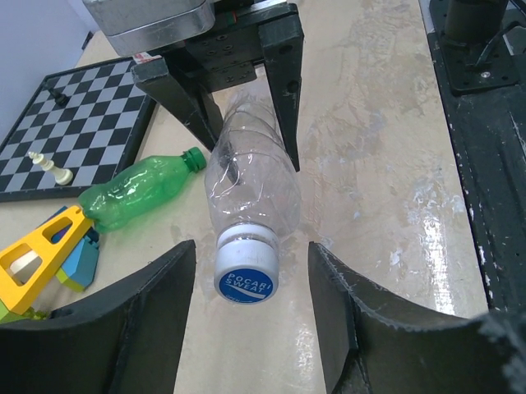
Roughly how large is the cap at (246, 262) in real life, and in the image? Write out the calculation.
True size ≈ 3.7 cm
Edges: (246, 224), (246, 303)
Size in the image = 303 - 224 = 79 px
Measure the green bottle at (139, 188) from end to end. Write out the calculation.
True size ≈ 15.8 cm
Edges: (87, 217), (203, 155)
Size in the image = √((203 - 87)² + (217 - 155)²) = 132 px
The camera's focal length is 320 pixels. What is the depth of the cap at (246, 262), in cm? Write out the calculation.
Depth = focal length · true size / size in the image = 320 · 3.7 / 79 = 15.0 cm
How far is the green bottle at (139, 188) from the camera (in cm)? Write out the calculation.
Depth = focal length · true size / size in the image = 320 · 15.8 / 132 = 38.3 cm
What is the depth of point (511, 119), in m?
0.35
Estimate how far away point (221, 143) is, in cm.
20.2
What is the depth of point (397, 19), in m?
0.49
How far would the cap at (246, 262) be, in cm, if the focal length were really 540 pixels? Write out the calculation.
Depth = focal length · true size / size in the image = 540 · 3.7 / 79 = 25.3 cm
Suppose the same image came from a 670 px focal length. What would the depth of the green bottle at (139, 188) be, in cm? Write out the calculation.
Depth = focal length · true size / size in the image = 670 · 15.8 / 132 = 80.2 cm
